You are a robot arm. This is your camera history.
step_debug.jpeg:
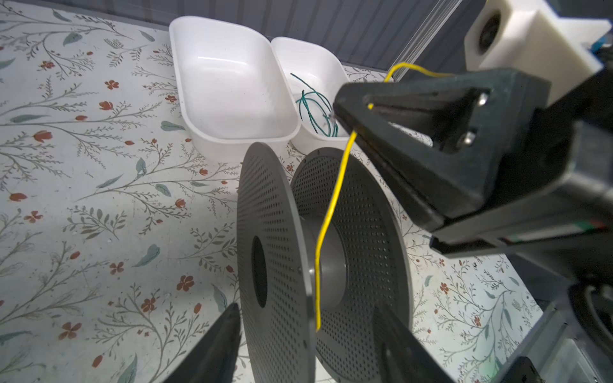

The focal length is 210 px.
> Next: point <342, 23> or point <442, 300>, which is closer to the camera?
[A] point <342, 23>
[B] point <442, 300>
B
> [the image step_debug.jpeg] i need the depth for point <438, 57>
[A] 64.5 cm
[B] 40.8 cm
A
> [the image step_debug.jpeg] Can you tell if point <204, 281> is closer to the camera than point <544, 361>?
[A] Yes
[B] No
A
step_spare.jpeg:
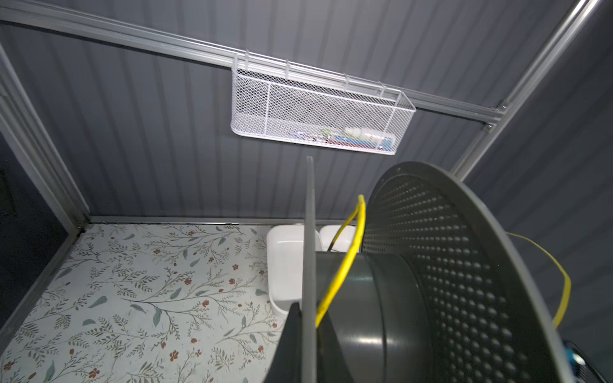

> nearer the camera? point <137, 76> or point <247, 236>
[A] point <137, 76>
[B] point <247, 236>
A
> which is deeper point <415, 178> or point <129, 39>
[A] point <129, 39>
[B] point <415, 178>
A
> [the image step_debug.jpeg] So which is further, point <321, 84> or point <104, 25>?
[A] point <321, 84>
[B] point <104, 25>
A
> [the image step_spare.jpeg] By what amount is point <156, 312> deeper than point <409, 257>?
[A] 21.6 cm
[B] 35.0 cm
B
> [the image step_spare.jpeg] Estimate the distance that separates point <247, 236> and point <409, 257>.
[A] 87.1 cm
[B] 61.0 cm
B
